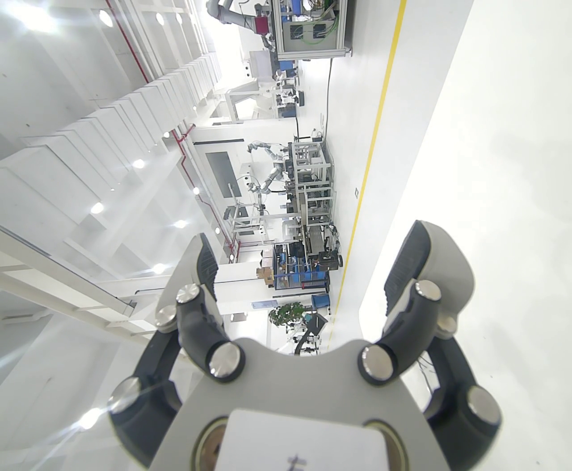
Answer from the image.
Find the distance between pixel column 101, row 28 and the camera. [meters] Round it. about 3.8 m
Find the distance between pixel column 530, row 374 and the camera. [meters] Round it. about 0.2 m
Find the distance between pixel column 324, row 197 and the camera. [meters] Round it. about 4.2 m
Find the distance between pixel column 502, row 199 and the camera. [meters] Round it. about 0.2 m
